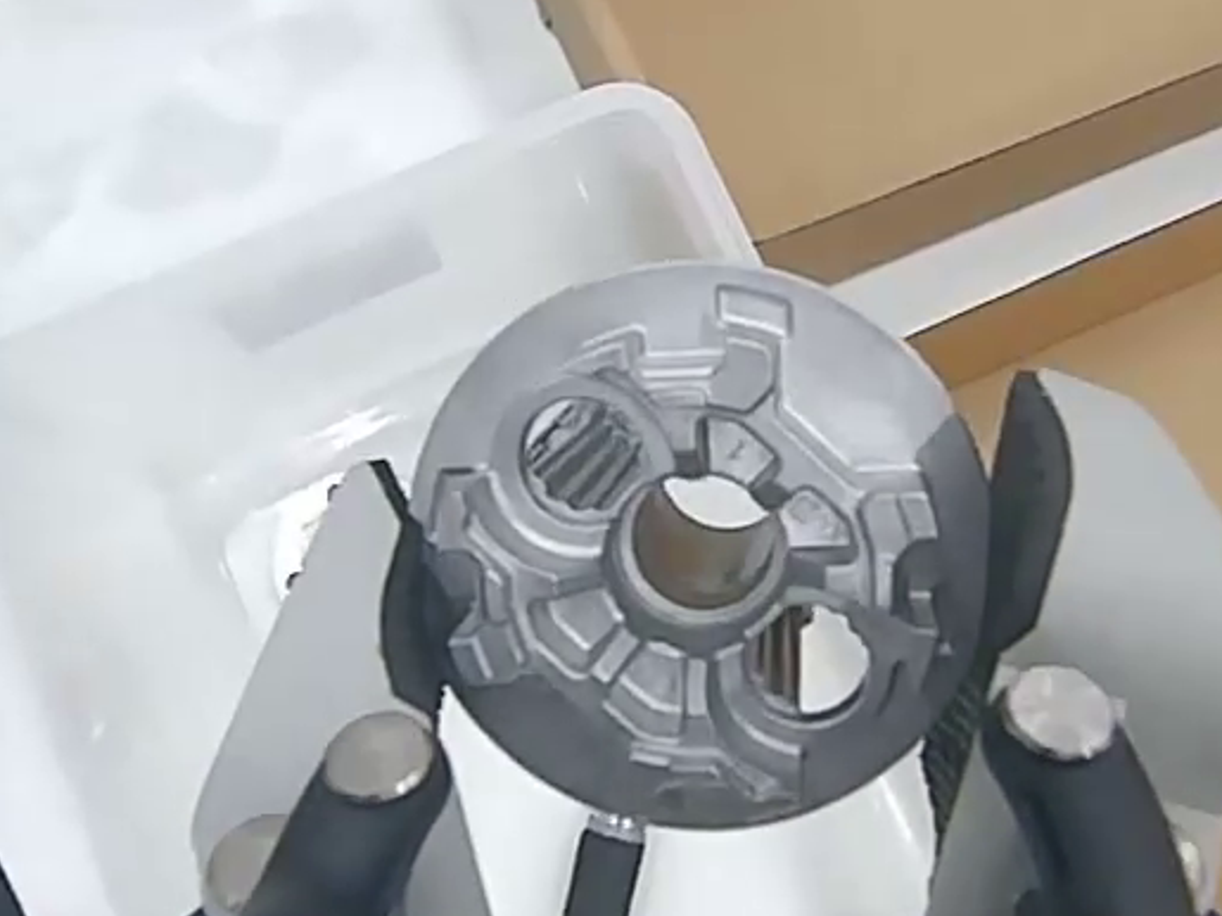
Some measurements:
Q: The round grey metal disc at column 694, row 554 less wide than 8 centimeters?
Options: Yes | No
A: Yes
